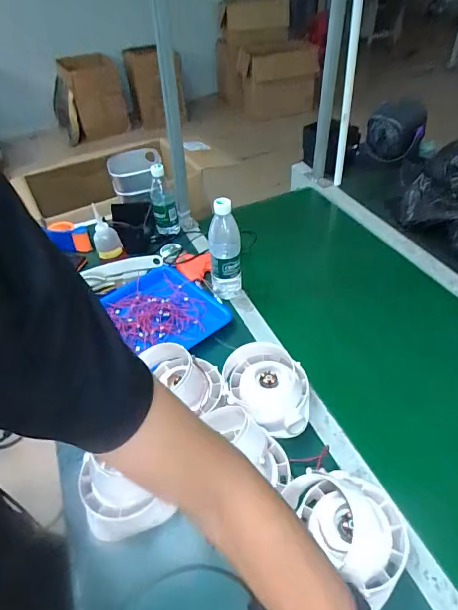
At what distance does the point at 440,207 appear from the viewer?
861 mm

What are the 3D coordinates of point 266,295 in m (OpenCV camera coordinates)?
(0.104, -0.027, 1.099)

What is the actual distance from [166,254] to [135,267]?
0.272 feet

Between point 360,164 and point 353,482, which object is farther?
point 360,164

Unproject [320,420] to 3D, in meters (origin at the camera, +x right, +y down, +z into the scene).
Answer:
(0.152, 0.191, 0.667)

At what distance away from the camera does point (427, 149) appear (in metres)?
1.156

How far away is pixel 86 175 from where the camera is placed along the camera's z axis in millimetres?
1265

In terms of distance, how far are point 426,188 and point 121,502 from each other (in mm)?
901

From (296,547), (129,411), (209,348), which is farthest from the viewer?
(209,348)

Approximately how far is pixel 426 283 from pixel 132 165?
2.814ft

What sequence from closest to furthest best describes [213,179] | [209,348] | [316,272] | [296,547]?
1. [296,547]
2. [209,348]
3. [316,272]
4. [213,179]

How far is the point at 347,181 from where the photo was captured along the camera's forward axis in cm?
130.6

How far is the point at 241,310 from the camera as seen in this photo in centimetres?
87.3

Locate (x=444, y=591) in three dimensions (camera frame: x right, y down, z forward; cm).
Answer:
(26.3, 34.9, 49.2)

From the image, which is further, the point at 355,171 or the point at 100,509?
the point at 355,171

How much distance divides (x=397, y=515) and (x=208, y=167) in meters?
1.196

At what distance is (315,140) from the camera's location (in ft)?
4.115

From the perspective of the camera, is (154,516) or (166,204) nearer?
(154,516)

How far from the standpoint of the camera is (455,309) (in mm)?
848

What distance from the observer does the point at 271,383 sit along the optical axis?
0.646 metres

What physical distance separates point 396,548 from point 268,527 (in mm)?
300

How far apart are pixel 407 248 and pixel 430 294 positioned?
17.9 centimetres

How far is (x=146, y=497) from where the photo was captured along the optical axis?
54.6 centimetres
